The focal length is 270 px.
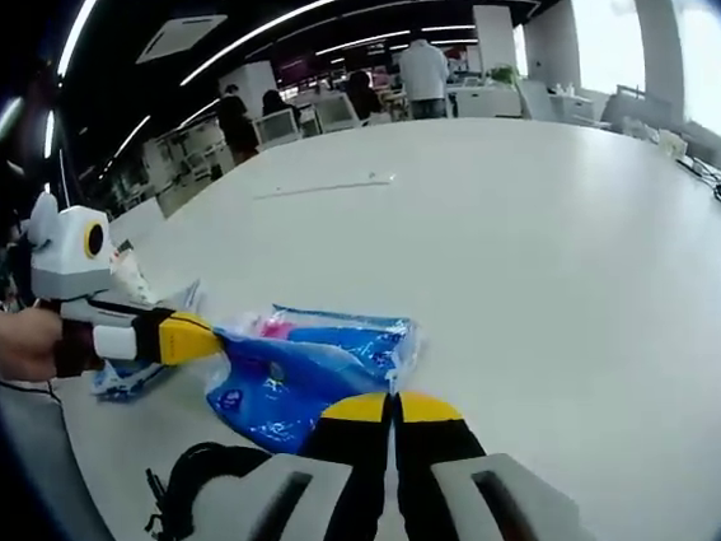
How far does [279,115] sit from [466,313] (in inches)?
114.68

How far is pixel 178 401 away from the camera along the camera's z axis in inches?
6.67

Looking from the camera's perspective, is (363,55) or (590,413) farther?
(363,55)

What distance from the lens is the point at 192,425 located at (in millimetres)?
150

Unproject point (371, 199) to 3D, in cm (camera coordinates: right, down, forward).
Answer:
(1.5, -9.7, 35.7)

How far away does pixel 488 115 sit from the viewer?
88.62 inches

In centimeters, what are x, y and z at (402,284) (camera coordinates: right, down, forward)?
(3.4, 1.1, 21.4)

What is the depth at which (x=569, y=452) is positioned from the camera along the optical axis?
8.3cm

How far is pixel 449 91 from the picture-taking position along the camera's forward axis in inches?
87.58

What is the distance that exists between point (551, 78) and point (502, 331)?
5.069m

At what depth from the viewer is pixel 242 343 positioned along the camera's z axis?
151 mm

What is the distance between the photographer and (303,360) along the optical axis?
13.5 centimetres

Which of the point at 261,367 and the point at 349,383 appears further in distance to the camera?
the point at 261,367

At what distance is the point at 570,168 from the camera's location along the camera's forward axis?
325 mm

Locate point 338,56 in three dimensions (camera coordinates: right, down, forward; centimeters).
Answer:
(-34.6, -261.3, 253.1)

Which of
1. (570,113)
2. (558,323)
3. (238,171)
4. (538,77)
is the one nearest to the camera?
(558,323)

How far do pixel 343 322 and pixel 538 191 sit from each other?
0.974 feet

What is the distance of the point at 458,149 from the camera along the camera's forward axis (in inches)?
18.40

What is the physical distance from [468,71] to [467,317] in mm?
5492

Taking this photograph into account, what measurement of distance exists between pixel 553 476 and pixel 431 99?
109.21 inches

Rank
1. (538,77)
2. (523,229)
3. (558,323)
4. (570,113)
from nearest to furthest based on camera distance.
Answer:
(558,323), (523,229), (570,113), (538,77)

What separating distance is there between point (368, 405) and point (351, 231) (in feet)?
0.755

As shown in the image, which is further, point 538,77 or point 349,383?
point 538,77
